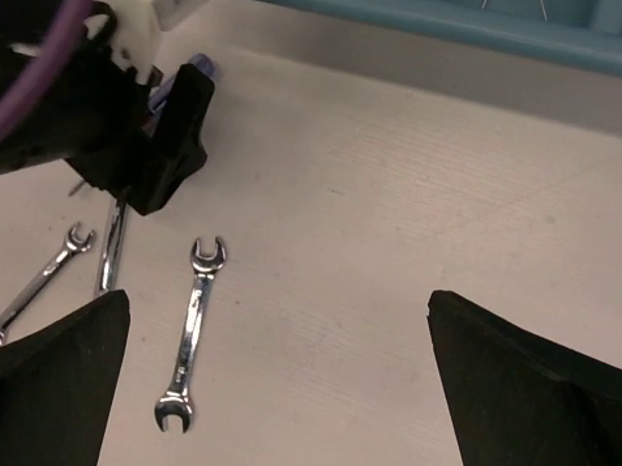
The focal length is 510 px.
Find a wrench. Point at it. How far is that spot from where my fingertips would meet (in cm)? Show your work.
Where the fingertips would meet: at (275, 305), depth ≈ 14.9 cm
Wrench: at (176, 403), depth ≈ 40.1 cm
Ahead = object depth - fingertip depth = 40.1 - 14.9 = 25.2 cm
Right of the fingertips ≈ -8.1 cm
Down from the fingertips ≈ 11.7 cm
Total distance = √(ahead² + right² + down²) = √(25.2² + (-8.1)² + 11.7²) = 28.9 cm
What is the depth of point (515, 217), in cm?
35.6
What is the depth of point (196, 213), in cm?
40.3
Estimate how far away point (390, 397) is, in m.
0.371
